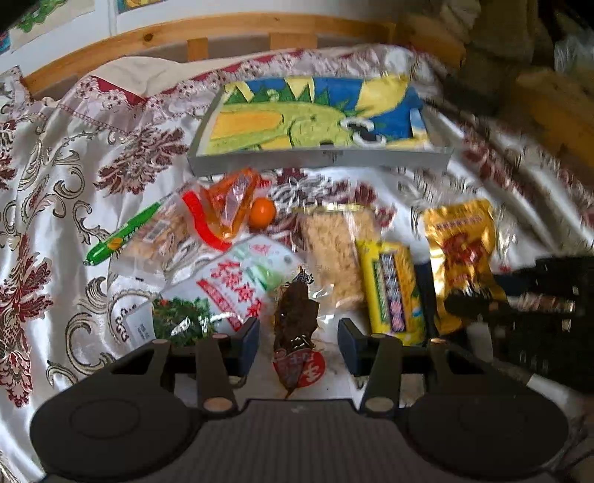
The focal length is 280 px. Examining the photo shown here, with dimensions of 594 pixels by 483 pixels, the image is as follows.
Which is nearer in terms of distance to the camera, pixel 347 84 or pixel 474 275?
pixel 474 275

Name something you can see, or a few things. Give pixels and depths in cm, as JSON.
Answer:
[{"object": "green pen-like stick", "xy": [123, 233], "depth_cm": 25.2}, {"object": "orange pack", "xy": [230, 204], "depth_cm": 26.3}, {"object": "dark brown snack pack", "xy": [294, 323], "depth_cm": 15.8}, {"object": "grey tray", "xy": [319, 159], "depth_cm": 32.7}]

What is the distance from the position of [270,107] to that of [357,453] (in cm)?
49.8

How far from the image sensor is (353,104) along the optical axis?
1.433 feet

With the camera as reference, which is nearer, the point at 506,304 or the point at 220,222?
the point at 506,304

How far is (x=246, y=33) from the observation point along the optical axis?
45.8cm

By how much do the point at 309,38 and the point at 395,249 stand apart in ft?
1.926

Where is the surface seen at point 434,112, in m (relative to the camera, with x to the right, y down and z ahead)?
(0.238, -0.256, 0.394)

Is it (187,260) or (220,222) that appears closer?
(187,260)

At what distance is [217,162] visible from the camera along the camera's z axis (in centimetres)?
32.9

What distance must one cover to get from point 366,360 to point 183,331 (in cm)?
13.4

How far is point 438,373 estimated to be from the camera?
0.070m

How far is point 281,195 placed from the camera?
31.8 centimetres

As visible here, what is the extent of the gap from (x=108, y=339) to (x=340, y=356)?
0.196 meters

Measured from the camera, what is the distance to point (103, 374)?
6.2cm

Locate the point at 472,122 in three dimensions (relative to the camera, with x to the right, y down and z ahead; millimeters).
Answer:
(310, -244, 380)

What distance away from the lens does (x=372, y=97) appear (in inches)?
17.55

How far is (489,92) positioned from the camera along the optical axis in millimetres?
321
